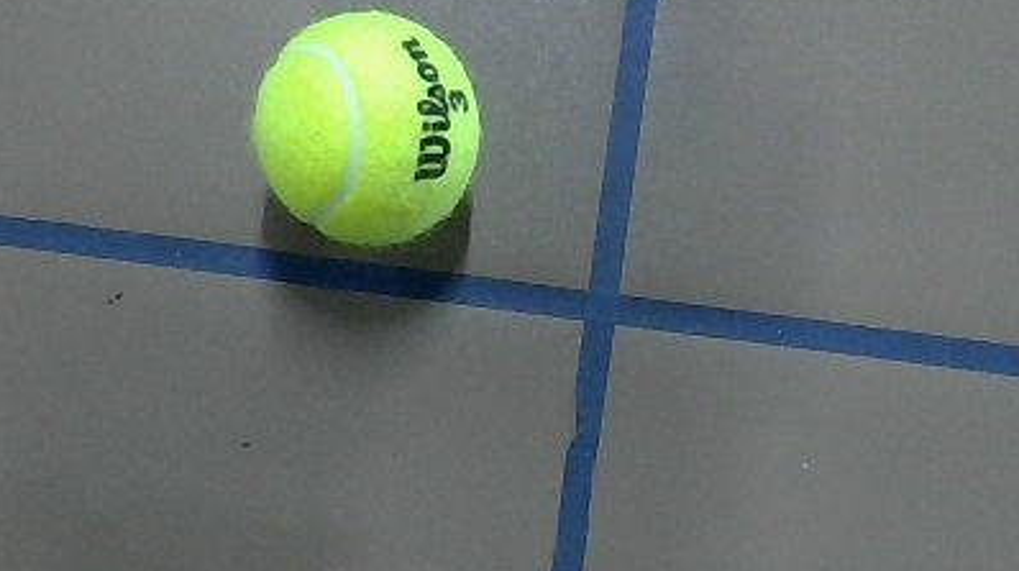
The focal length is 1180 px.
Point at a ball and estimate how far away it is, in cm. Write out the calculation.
Pixel: (367, 111)
Opposite edges: (274, 64), (464, 190)
Apparent size = √((464 − 274)² + (190 − 64)²) = 228 px
Physical size ≈ 6.5 cm
Depth = focal length × physical size / apparent size = 1180 × 6.5 / 228 = 33.6 cm
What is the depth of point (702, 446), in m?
0.39
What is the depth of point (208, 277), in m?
0.39
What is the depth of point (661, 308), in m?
0.39
